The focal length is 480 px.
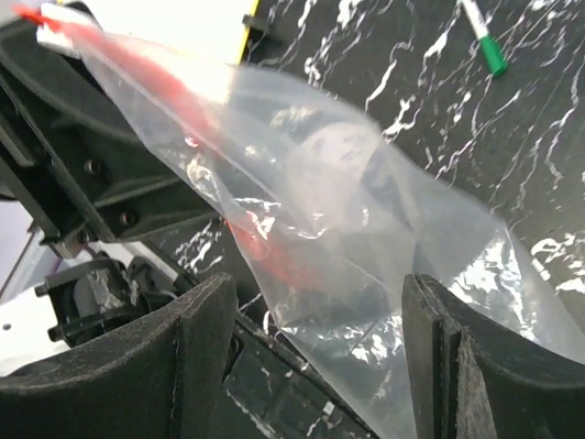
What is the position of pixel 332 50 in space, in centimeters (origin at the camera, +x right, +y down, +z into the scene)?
(4.6, -18.8, 53.0)

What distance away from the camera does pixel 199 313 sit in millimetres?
112

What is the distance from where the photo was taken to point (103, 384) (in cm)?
6.9

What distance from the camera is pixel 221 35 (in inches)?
22.11

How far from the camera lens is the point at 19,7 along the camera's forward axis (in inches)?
8.37

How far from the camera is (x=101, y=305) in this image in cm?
43.8

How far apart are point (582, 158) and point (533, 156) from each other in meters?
0.038

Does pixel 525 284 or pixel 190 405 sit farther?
pixel 525 284

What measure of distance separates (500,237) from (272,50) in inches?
13.65

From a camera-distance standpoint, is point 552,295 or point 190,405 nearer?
point 190,405

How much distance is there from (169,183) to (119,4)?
426 mm

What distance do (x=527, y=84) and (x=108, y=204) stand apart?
367 millimetres

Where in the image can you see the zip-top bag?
(350, 213)

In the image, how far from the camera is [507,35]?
1.414 ft

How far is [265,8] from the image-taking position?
0.595m

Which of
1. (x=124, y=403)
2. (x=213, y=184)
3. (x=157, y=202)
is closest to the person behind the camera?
(x=124, y=403)

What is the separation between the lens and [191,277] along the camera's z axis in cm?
56.1

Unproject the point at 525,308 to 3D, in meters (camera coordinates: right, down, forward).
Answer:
(0.187, 0.072, 0.363)
